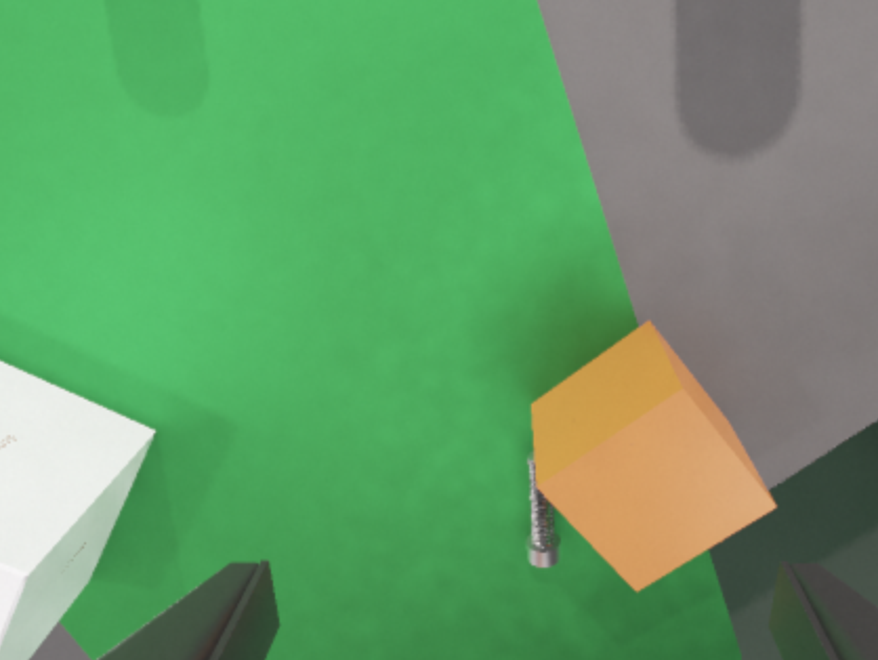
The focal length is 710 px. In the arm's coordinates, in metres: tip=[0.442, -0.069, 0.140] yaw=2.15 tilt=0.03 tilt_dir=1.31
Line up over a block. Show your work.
Block: at (643, 459)
Where the gripper would land: (517, 346)
Error right in the image ≈ 0.034 m
Error up in the image ≈ -0.012 m
Image right, in the arm's axes = (cos(yaw), sin(yaw)) = (cos(2.15), sin(2.15)) = (-0.547, 0.837)
Image up, in the arm's axes = (-sin(yaw), cos(yaw)) = (-0.837, -0.547)
Move = error right · image right + error up · image up = 0.034 · (-0.547, 0.837) + (-0.012) · (-0.837, -0.547) = (-0.009, 0.035) m
New position = tip + move = (0.442, -0.069) + (-0.009, 0.035) = (0.433, -0.034) m
Length of the move = √((-0.009)² + 0.035²) = 0.036 m
Already lined up (within 0.02 m)? 0.036 ≥ 0.02, so no
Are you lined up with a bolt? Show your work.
Bolt: at (540, 526)
Where the gripper would land: (517, 346)
Error right in the image ≈ 0.007 m
Error up in the image ≈ -0.064 m
Image right, in the arm's axes = (cos(yaw), sin(yaw)) = (cos(2.15), sin(2.15)) = (-0.547, 0.837)
Image up, in the arm's axes = (-sin(yaw), cos(yaw)) = (-0.837, -0.547)
Move = error right · image right + error up · image up = 0.007 · (-0.547, 0.837) + (-0.064) · (-0.837, -0.547) = (0.050, 0.041) m
New position = tip + move = (0.442, -0.069) + (0.050, 0.041) = (0.492, -0.028) m
Length of the move = √(0.050² + 0.041²) = 0.065 m
Lined up (within 0.02 m)? 0.065 ≥ 0.02, so no
